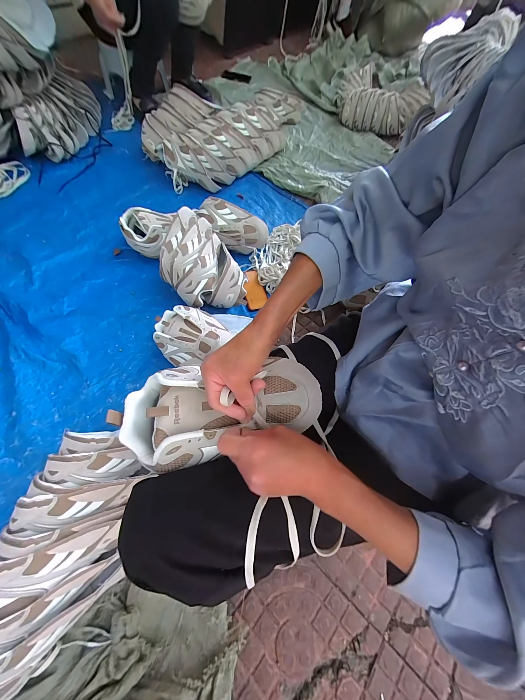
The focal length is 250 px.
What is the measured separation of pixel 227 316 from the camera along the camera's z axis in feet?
2.507

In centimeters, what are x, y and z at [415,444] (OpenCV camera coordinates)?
(18.3, 11.4, 30.4)

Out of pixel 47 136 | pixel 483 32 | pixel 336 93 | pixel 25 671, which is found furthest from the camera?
pixel 336 93

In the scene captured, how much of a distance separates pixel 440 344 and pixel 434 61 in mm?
1140

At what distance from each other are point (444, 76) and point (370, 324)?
3.418 ft

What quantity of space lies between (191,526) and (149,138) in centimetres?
138.5

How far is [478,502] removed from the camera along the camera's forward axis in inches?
11.12

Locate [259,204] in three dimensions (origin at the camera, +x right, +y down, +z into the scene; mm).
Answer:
(-14, -613, 1084)

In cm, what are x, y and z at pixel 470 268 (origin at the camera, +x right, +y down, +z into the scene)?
(16.4, -6.4, 20.0)

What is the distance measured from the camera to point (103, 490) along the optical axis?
46.3cm

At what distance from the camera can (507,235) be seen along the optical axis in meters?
0.189

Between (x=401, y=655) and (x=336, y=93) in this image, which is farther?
(x=336, y=93)

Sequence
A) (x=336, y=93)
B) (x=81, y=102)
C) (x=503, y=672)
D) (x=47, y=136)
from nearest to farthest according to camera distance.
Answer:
1. (x=503, y=672)
2. (x=47, y=136)
3. (x=81, y=102)
4. (x=336, y=93)

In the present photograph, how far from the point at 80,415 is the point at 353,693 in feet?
2.625

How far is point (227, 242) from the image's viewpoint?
0.885 m

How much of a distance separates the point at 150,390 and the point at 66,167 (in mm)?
1261

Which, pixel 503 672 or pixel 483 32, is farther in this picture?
pixel 483 32

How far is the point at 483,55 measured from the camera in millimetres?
792

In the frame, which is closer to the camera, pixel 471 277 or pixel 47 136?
pixel 471 277

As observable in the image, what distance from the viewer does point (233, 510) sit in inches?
9.84

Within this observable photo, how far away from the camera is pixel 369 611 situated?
0.527m

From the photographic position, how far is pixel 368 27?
162.5cm

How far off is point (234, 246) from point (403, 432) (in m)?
0.802
